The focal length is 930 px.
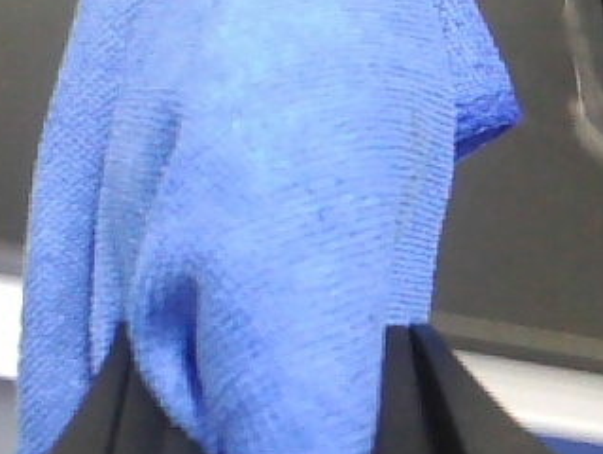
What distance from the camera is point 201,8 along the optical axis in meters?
0.12

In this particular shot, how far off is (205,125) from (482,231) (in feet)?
1.19

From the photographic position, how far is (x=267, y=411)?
0.314 feet

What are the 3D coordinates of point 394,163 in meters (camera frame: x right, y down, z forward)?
(0.011, -0.008, 0.112)

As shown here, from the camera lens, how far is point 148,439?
98mm

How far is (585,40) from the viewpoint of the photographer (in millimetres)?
569

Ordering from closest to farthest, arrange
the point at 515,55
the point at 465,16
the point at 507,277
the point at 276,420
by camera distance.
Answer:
the point at 276,420, the point at 465,16, the point at 507,277, the point at 515,55

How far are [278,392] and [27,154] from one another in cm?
38.8

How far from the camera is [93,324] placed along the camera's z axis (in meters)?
0.13

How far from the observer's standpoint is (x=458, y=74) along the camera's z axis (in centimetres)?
14.6

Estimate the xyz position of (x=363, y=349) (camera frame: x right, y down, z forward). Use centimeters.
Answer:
(0.7, 1.3, 10.4)

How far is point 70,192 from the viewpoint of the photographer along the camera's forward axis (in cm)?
13.9

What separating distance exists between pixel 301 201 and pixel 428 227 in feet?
0.10

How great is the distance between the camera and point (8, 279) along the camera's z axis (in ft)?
1.40

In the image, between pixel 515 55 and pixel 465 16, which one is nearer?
pixel 465 16

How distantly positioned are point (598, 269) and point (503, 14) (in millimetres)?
203

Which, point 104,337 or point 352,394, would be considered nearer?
point 352,394

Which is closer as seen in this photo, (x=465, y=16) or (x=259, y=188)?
(x=259, y=188)

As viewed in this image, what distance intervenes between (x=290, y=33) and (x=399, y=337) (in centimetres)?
3.9

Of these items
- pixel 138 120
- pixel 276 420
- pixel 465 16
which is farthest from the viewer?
pixel 465 16

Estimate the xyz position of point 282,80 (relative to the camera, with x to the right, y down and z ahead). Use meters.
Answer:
(-0.002, -0.017, 0.108)

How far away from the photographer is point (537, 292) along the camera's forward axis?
0.43m

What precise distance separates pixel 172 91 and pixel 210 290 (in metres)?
0.03
